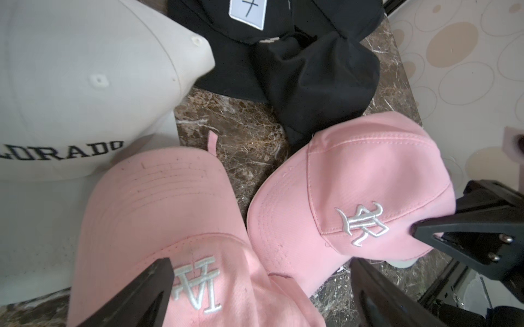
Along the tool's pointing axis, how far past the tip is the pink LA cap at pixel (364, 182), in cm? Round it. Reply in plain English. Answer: The forward distance from the fingertips along the approach axis to the pink LA cap at pixel (364, 182) is 10 cm.
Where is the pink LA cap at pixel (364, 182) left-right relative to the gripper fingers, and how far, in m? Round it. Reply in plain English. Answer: For the fingers to line up with the pink LA cap at pixel (364, 182), the hand should shift 0.11 m to the right.
